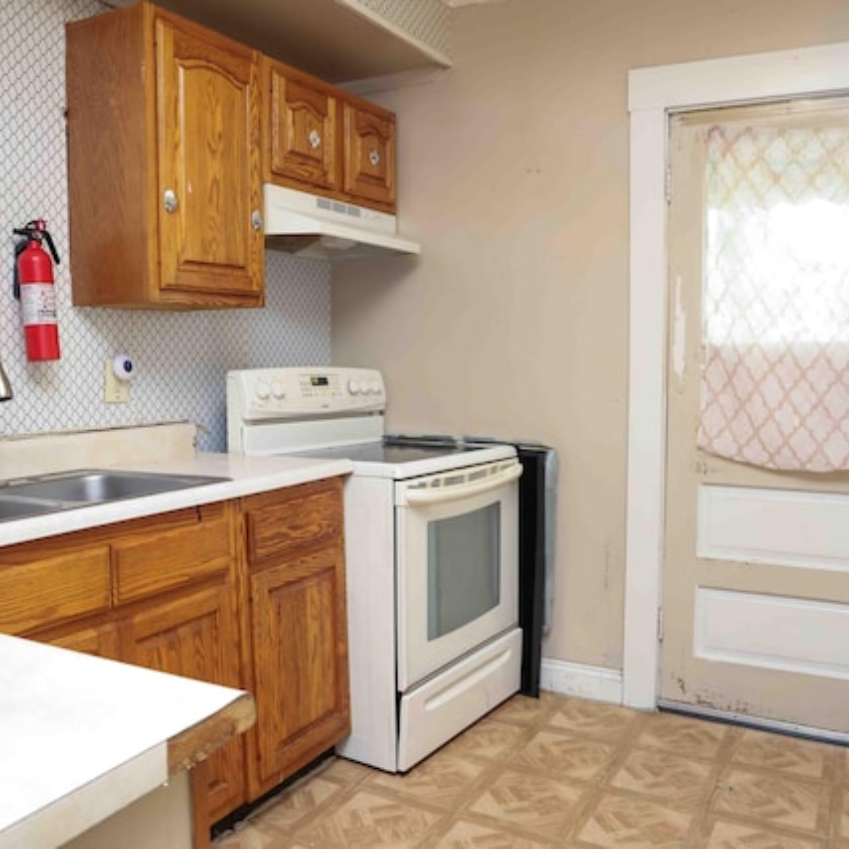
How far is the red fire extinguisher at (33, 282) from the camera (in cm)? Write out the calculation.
Opposite edges: (34, 219), (37, 363)
Physical span ≈ 36.5 cm
Span in the image = √((37 - 34)² + (363 - 219)²) = 144 px
Focal length ≈ 880 px
Depth = focal length × physical span / span in the image = 880 × 36.5 / 144 = 223.1 cm
